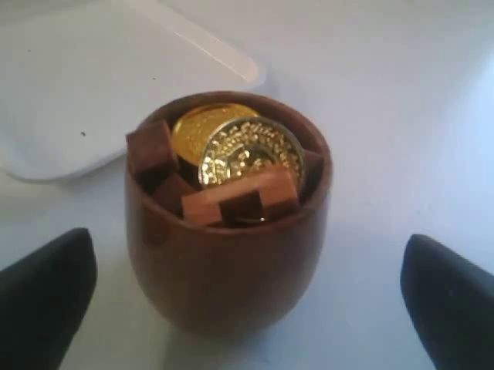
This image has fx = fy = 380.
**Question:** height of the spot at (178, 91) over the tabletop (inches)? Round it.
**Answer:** 0

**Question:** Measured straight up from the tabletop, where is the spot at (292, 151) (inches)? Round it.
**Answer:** 3

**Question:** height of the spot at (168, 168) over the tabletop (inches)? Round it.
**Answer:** 3

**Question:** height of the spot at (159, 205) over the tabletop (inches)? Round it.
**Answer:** 3

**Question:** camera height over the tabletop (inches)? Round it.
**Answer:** 6

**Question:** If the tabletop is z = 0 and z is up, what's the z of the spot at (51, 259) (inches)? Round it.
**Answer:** 3

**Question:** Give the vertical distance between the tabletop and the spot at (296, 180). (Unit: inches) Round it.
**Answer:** 3

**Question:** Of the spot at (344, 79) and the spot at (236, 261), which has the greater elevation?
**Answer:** spot at (236, 261)

